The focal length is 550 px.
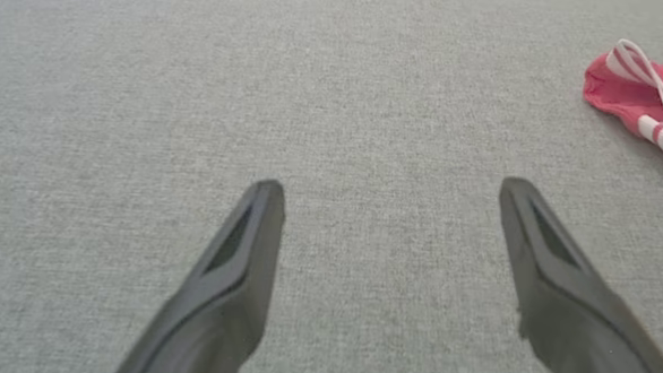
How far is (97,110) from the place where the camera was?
0.820ft

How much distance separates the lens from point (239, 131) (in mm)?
240

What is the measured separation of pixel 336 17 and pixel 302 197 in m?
0.157

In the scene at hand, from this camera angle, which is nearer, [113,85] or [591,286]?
[591,286]

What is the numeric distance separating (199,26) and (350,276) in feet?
0.635

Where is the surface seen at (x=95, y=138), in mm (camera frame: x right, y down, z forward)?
(-96, -20, 236)

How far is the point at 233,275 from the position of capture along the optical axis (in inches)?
3.30

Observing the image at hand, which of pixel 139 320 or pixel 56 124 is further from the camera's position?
pixel 56 124

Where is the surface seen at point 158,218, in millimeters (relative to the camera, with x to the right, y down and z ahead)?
(-61, 11, 205)

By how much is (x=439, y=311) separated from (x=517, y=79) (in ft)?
0.492

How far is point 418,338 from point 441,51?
0.178 metres

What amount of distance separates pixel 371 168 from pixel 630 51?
13.0 centimetres

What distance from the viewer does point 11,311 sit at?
17.9cm

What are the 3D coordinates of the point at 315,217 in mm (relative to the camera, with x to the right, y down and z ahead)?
(-6, 11, 205)

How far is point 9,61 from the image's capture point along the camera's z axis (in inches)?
11.14

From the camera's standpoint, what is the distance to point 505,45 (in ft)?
1.004

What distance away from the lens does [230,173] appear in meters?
0.221

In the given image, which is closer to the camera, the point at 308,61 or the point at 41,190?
the point at 41,190

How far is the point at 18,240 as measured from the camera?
0.197 metres

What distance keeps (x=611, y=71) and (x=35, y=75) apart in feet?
0.897

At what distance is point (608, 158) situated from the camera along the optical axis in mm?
231

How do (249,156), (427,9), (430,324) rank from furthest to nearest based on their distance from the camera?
(427,9) → (249,156) → (430,324)

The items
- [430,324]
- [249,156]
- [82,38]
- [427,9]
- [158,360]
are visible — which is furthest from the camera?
[427,9]
